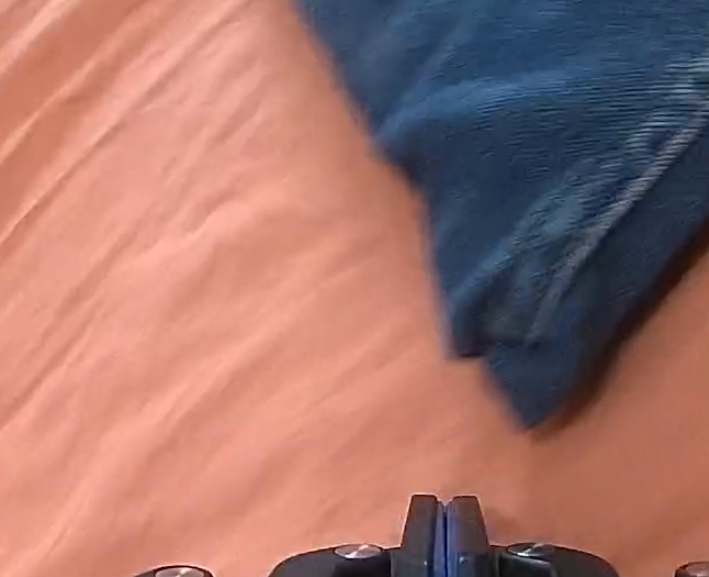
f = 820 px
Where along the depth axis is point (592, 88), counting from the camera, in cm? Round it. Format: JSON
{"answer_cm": 15}
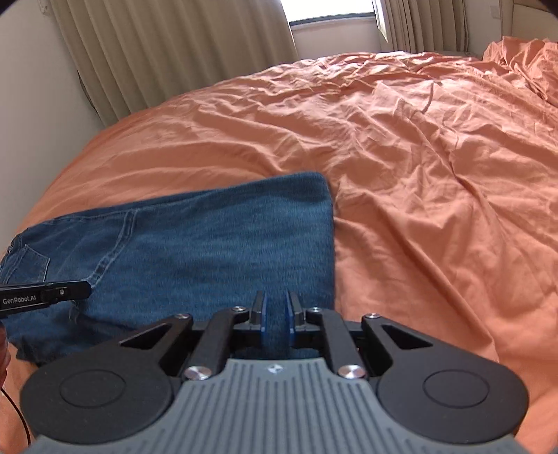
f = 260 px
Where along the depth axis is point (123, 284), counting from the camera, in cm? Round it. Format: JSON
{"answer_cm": 25}
